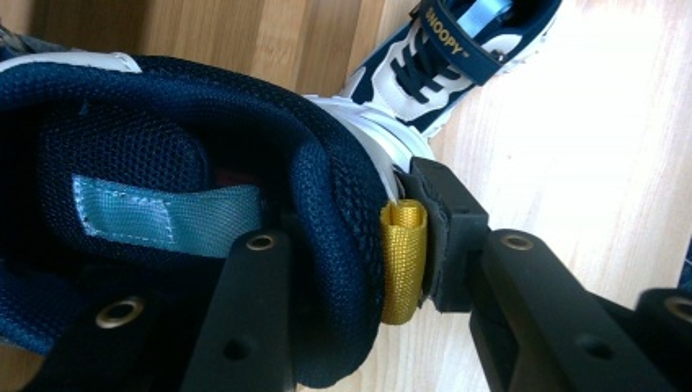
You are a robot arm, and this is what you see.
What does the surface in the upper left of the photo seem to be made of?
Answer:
It seems to be made of wood, with visible strips of grain.
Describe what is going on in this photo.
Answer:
A black gripper is holding the heel of a dark blue shoe, with one jaw inside the shoe and the other outside. Another shoe, dark blue and white with a strap reading "Snoopy", sits nearby. Both are seen over light, wood-look surfaces.
What's the depth of the carried shoe @ [203, 203] in this frame?
Answer:
The range from the camera to the carried shoe @ [203, 203] is 0.097 m.
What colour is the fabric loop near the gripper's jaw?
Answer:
Golden yellow
